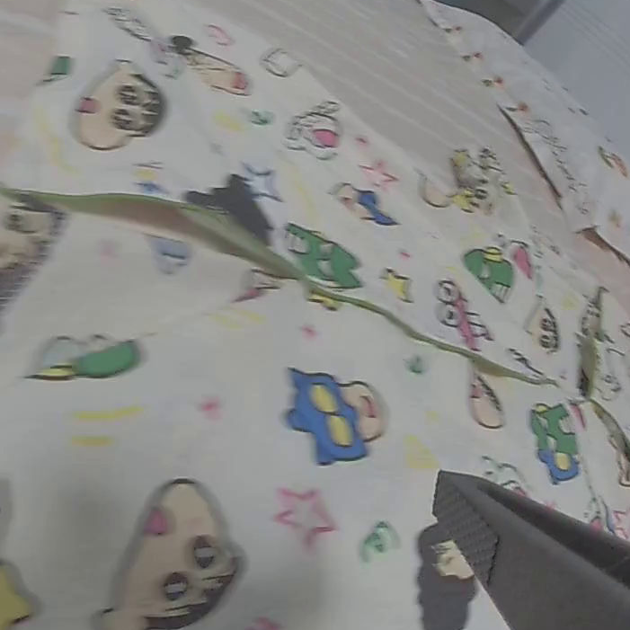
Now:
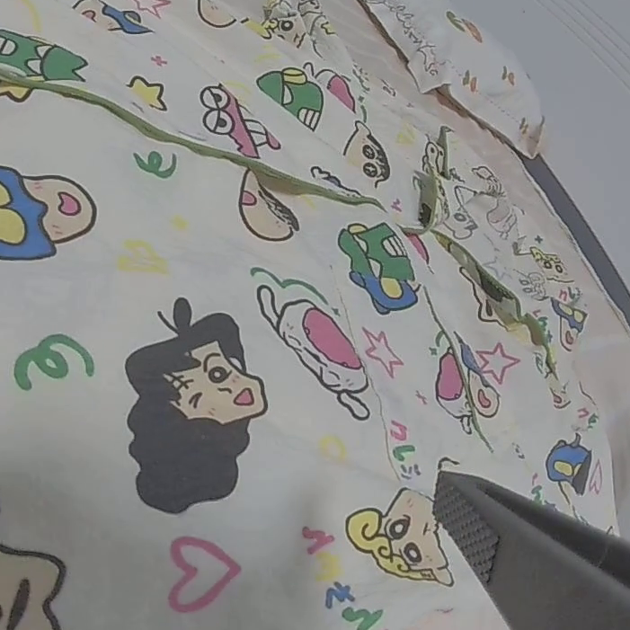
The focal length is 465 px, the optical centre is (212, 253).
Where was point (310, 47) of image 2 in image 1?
[499, 214]
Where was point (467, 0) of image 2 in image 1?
[608, 118]
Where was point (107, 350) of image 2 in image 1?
[406, 531]
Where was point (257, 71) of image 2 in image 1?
[463, 248]
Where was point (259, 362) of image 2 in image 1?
hidden
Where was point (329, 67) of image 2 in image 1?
[514, 236]
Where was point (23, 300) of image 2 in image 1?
[358, 494]
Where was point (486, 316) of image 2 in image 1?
[625, 481]
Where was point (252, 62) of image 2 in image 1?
[460, 239]
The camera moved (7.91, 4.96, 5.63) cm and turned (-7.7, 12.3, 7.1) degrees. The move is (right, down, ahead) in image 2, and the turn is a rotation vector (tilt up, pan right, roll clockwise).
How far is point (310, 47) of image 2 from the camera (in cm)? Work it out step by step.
Same point in image 1: (499, 214)
Lens distortion: too large to triangulate
Estimated depth ≈ 34.2 cm
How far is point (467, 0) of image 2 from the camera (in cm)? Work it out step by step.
Same point in image 1: (608, 118)
Lens distortion: too large to triangulate
Estimated depth ≈ 92.5 cm
